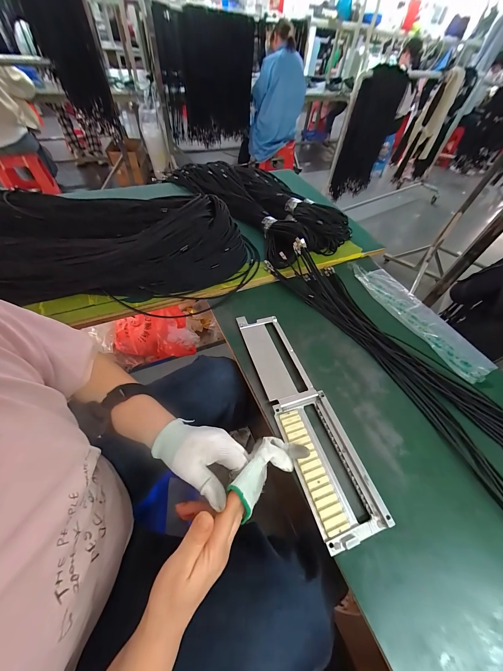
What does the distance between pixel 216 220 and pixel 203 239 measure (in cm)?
5.5

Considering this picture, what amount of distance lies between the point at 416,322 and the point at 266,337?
14.29 inches

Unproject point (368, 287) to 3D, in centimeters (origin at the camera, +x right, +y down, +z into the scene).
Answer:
(30.7, -12.5, 62.6)

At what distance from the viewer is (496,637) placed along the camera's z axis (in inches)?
11.11

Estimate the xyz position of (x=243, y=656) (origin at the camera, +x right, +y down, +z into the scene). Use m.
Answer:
(-0.009, 0.355, 0.265)

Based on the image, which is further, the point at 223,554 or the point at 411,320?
the point at 411,320

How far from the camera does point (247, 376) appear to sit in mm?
461

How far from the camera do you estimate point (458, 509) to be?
14.15 inches

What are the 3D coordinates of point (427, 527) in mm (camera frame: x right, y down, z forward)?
(255, 278, 348)

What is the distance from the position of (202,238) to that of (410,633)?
2.163ft

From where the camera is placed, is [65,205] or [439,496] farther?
[65,205]

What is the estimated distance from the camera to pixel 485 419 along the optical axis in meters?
0.429

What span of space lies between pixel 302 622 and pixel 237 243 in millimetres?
644

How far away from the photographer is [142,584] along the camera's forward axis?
347mm

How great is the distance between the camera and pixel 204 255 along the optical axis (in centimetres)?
50.5

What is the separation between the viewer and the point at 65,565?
211 mm

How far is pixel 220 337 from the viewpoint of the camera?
90.4cm

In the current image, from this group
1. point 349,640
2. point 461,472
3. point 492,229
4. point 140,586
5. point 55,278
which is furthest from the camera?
point 492,229

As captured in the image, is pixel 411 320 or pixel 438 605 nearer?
pixel 438 605

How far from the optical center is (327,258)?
679 millimetres

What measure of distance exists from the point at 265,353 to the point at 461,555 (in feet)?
1.329

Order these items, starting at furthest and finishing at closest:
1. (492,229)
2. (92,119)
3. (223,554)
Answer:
1. (92,119)
2. (492,229)
3. (223,554)

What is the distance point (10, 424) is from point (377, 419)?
483mm
